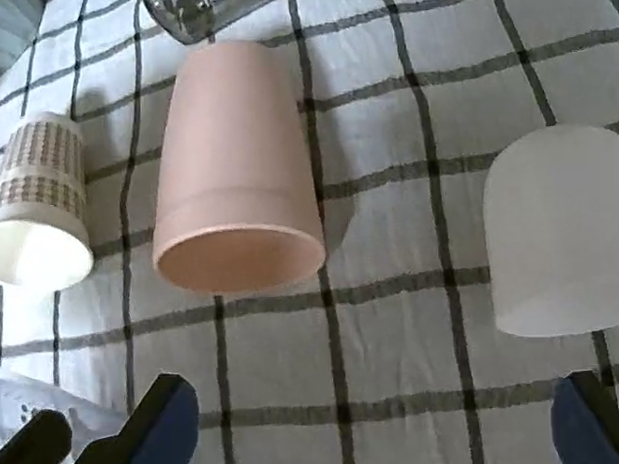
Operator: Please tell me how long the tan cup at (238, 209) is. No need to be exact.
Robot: It measures roughly 118 mm.
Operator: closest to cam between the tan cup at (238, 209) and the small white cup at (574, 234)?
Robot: Going with the small white cup.
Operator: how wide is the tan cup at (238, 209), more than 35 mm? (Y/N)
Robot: Y
